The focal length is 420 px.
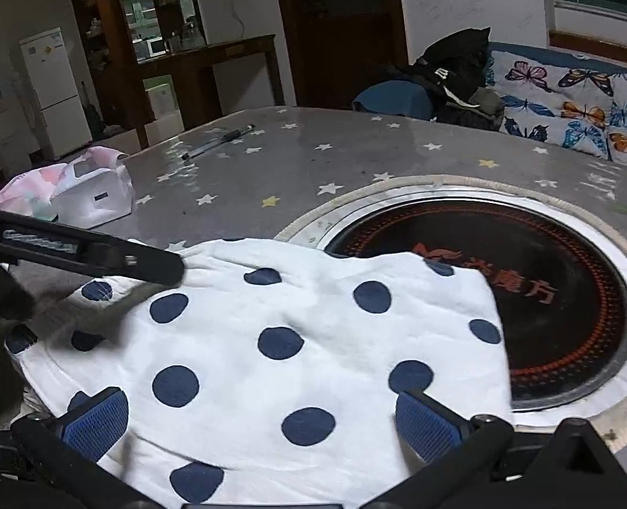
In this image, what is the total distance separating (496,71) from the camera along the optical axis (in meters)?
1.63

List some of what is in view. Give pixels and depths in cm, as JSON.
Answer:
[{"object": "polka-dot garment", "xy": [290, 345], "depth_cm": 19.1}]

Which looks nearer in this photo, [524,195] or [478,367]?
[478,367]

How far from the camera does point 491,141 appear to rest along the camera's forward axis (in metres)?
0.50

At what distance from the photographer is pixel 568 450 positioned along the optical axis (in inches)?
2.72

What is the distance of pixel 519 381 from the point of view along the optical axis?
193mm

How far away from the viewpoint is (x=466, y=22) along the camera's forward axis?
1.79m

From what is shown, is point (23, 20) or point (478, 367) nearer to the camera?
point (478, 367)

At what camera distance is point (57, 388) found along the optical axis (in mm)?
161

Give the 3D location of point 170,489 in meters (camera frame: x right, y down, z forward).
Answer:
(-0.054, 0.092, 0.137)

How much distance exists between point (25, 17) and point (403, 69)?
170.11 inches

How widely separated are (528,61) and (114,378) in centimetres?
197.1

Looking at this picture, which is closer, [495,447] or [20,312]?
[495,447]

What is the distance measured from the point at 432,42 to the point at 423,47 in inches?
2.25

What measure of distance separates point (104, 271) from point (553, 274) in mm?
285

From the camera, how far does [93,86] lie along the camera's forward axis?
13.704ft

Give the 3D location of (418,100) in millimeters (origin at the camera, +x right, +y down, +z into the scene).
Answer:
(404, -581, 1462)

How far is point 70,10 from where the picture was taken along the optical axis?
3635 mm
